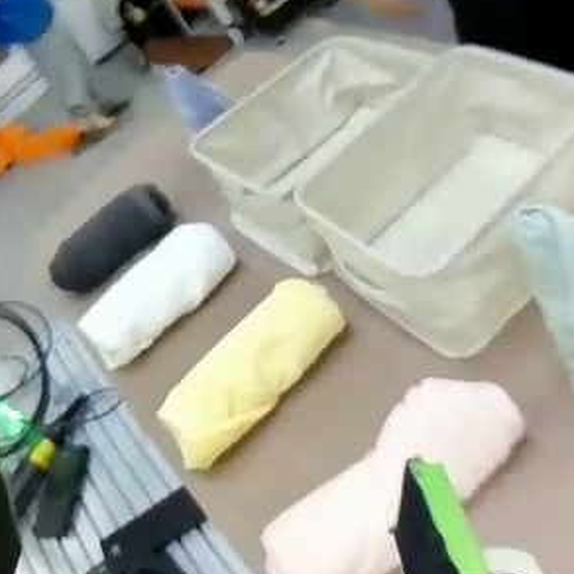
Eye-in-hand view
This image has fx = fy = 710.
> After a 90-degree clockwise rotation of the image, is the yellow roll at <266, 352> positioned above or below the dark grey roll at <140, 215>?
below
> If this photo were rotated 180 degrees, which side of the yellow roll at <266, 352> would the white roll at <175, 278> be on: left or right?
right
